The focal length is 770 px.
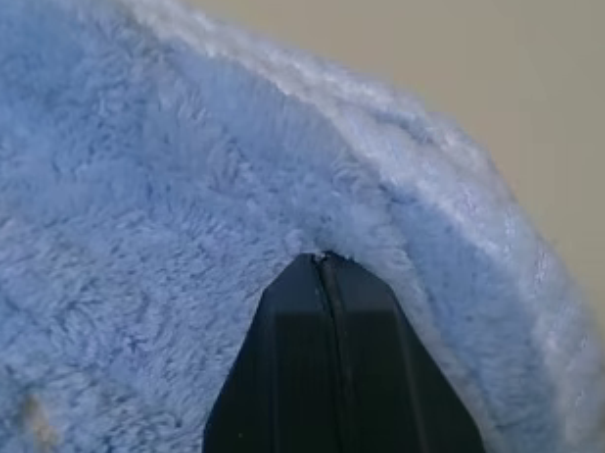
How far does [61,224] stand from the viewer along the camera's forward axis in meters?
0.133

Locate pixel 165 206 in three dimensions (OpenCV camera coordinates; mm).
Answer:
(-24, -3, 134)

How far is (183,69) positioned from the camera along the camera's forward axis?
0.135 m

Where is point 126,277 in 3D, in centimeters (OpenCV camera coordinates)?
(-3.0, 0.9, 13.0)

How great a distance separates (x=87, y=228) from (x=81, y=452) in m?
0.038

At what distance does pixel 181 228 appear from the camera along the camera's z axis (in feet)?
0.436

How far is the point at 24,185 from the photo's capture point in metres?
0.134

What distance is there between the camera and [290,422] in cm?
8.8

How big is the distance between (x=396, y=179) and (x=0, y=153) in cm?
7.0

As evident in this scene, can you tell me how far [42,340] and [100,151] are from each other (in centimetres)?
3.4

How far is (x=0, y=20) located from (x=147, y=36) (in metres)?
0.028

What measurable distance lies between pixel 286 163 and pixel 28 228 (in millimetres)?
46

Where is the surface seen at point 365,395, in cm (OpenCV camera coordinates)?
(0.7, 2.0, 9.2)

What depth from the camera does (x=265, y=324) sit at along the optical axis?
4.10 inches

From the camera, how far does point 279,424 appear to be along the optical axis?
0.288ft

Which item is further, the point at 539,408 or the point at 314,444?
the point at 539,408

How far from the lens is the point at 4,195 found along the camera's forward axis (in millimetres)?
133

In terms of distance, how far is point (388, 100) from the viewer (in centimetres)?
13.8

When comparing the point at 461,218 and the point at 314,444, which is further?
the point at 461,218

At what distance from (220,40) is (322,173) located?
0.106 ft
